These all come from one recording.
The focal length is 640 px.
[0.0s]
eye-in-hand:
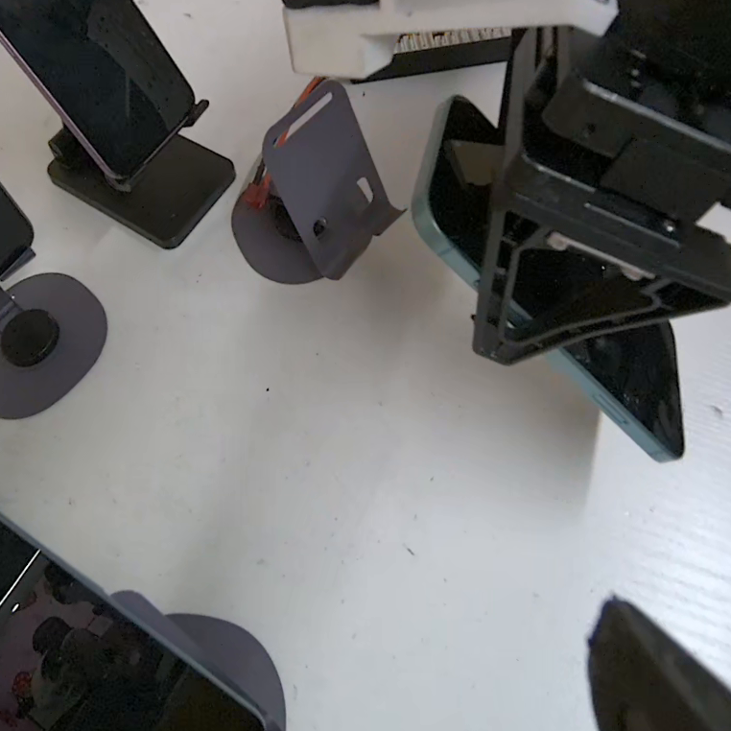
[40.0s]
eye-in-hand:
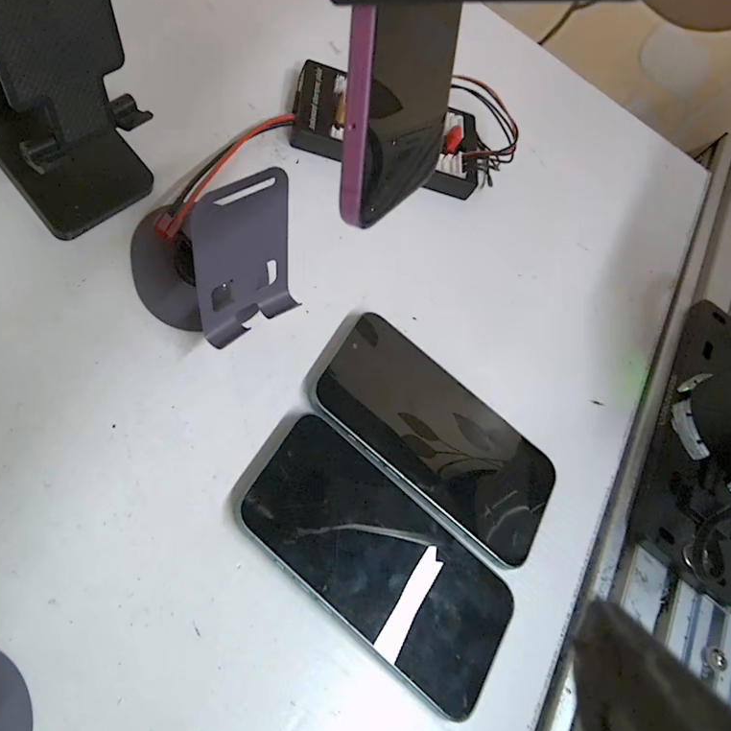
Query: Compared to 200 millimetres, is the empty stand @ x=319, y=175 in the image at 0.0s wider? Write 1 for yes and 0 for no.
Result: 0
